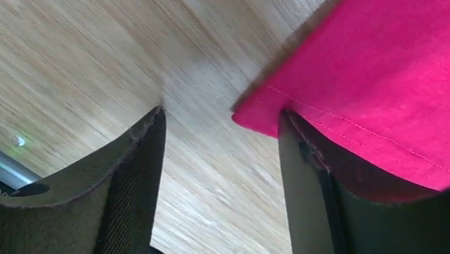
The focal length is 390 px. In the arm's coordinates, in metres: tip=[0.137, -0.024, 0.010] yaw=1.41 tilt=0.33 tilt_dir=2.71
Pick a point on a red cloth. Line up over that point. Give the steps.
Red cloth: at (423, 75)
Going straight down, the gripper lands at: (222, 112)
Error right in the image ≈ 0.075 m
Error up in the image ≈ 0.016 m
Image right, in the arm's axes = (cos(yaw), sin(yaw)) = (cos(1.41), sin(1.41)) = (0.160, 0.987)
Image up, in the arm's axes = (-sin(yaw), cos(yaw)) = (-0.987, 0.160)
Move = error right × image right + error up × image up = 0.075 × (0.160, 0.987) + 0.016 × (-0.987, 0.160) = (-0.004, 0.077) m
Goal = tip + move = (0.137, -0.024) + (-0.004, 0.077) = (0.133, 0.053) m
Length of the move = √((-0.004)² + 0.077²) = 0.077 m
Lined up to begin with (within 0.02 m)? 0.077 ≥ 0.02, so no
